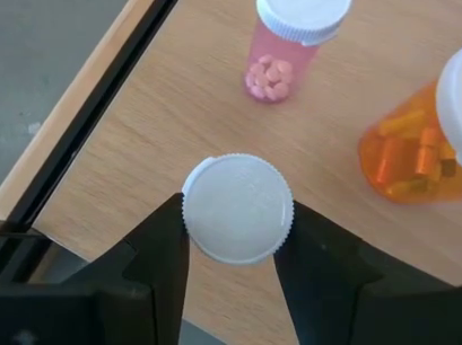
the white cap at 237,208 width estimate (centimeters) = 2.6
the white cap at 237,208 range from camera (centimeters) = 8.6
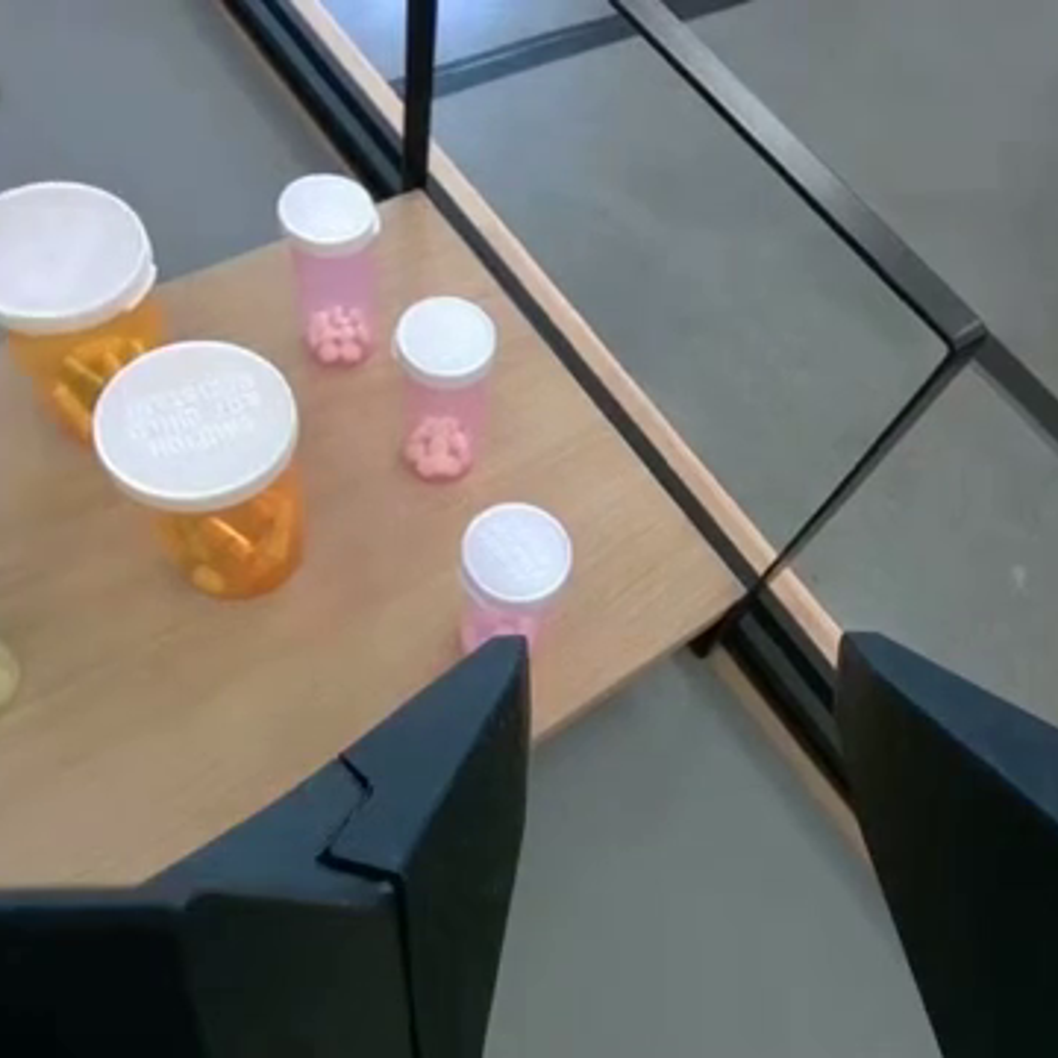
the small pink medicine bottle at 330,216 width estimate (centimeters) = 2.2
the white cap at 198,415 range from camera (centimeters) = 22.5
